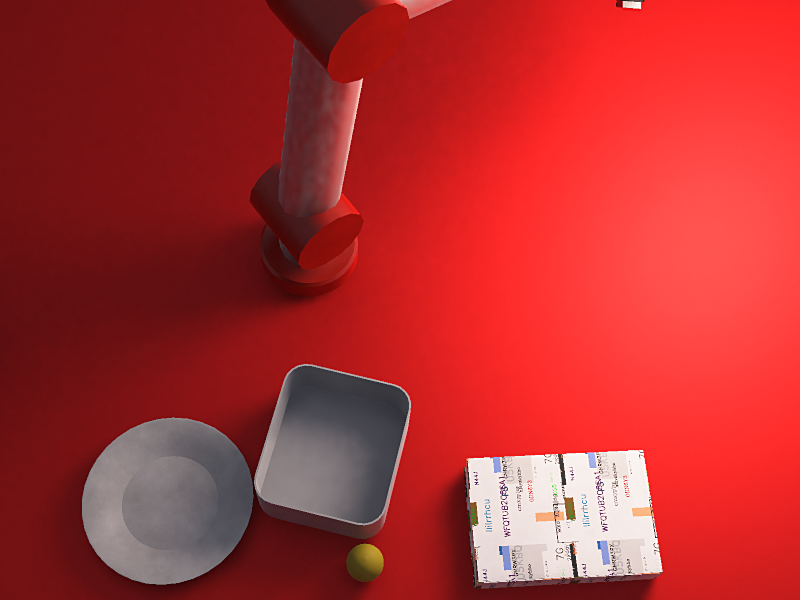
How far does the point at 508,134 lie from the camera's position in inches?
60.66

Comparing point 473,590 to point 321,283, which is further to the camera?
point 321,283

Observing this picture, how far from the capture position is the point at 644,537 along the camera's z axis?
4.162 ft

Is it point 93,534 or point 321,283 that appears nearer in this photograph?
point 93,534

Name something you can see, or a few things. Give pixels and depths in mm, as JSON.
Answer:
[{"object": "ball", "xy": [365, 562], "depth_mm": 1237}, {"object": "plate", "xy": [167, 501], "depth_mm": 1297}]

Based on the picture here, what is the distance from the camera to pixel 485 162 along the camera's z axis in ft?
4.985

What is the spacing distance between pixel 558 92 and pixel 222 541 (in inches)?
30.85

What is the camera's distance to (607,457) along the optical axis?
1.308 m

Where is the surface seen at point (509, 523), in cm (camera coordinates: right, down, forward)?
(12.7, 25.9, 126.9)

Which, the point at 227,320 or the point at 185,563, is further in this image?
the point at 227,320

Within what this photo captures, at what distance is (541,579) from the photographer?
1244mm

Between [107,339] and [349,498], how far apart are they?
36.9cm

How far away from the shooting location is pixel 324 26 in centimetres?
100.6

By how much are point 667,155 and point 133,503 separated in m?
0.854

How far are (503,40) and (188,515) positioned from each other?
0.816 meters

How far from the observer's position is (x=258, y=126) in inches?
60.25

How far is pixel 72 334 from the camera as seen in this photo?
1.387m

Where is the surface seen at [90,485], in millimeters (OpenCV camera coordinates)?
(-362, 217, 1285)
